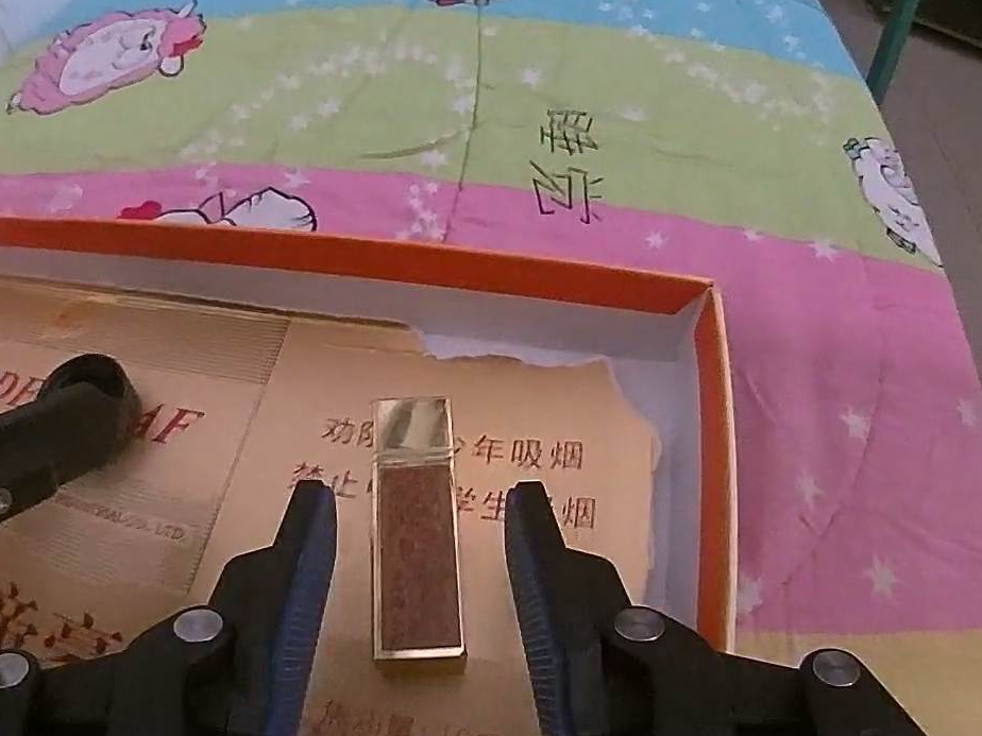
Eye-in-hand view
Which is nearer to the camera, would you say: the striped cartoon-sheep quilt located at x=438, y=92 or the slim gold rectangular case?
The slim gold rectangular case.

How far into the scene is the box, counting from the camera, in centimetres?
About 13 cm.

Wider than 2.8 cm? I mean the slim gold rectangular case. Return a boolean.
False

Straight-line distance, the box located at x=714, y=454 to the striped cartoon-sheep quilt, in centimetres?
About 18 cm.

